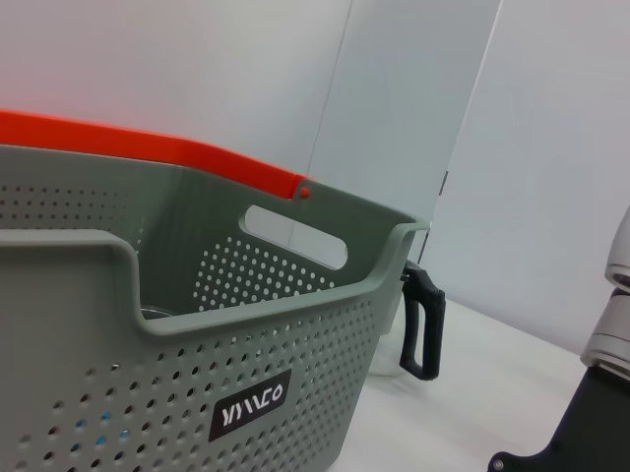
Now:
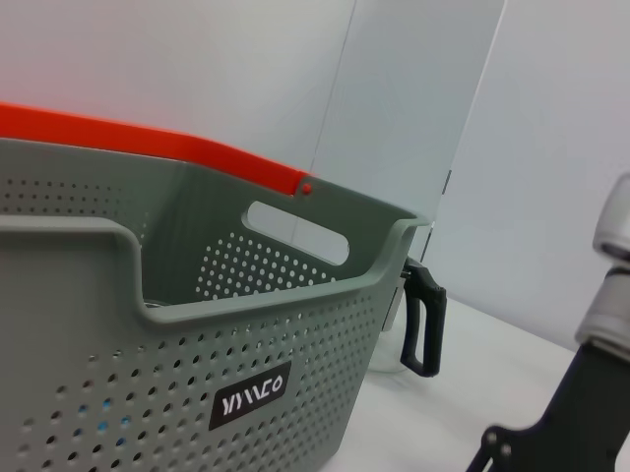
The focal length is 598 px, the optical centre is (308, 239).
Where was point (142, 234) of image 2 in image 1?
[138, 239]
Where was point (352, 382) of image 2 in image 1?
[352, 388]
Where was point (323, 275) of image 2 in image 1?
[321, 280]
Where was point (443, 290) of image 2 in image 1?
[442, 293]
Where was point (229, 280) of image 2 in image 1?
[227, 285]
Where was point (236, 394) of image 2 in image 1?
[236, 405]
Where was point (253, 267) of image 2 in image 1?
[251, 272]
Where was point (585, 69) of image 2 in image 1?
[581, 69]
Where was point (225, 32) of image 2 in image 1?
[221, 35]
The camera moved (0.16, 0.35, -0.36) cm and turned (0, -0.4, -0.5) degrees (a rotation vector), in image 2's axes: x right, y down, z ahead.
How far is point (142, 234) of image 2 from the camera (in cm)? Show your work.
Match in image 1: (138, 239)
Lens distortion: small
Without the rotation = (138, 239) rotated by (0, 0.4, 0.5) degrees = (143, 238)
Shift in y = 238 − 234 = 4 px, too small to triangulate
Depth ≈ 53.1 cm
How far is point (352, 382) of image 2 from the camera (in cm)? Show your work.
Match in image 1: (352, 388)
Lens distortion: small
Without the rotation = (352, 388) rotated by (0, 0.4, 0.5) degrees = (355, 388)
Shift in y = 388 − 382 = 6 px, too small to triangulate
Depth ≈ 41.6 cm
